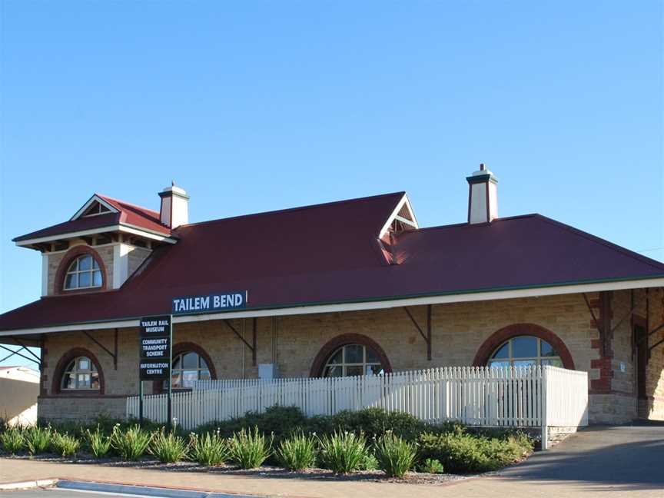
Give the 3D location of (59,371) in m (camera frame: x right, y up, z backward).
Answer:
(-9.03, -4.06, -29.06)

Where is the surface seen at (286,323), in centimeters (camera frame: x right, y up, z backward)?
(-127, -206, -2438)

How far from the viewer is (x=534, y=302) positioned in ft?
67.5

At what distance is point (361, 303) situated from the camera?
2136 centimetres

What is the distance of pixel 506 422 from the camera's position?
1705cm

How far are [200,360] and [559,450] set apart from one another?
13.1 meters

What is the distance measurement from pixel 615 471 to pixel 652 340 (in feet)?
33.6

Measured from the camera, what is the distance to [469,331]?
21359 mm

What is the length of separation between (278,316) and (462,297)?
6.07 meters

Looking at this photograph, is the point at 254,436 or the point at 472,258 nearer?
the point at 254,436

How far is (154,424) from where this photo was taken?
20797 mm

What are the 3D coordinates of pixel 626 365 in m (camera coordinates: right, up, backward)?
(6.93, -2.74, -20.62)

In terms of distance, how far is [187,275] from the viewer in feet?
87.7

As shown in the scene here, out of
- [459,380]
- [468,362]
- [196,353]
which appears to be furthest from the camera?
[196,353]

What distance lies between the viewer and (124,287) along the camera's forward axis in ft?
90.6

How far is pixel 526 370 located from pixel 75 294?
1708 cm

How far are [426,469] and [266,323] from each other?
34.8 feet

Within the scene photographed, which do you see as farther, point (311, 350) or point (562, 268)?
point (311, 350)

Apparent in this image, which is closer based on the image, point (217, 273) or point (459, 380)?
point (459, 380)

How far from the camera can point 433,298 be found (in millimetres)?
20359

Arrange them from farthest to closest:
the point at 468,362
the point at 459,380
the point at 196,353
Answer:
the point at 196,353
the point at 468,362
the point at 459,380

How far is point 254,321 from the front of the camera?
24.8 metres

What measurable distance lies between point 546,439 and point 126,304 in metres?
14.5
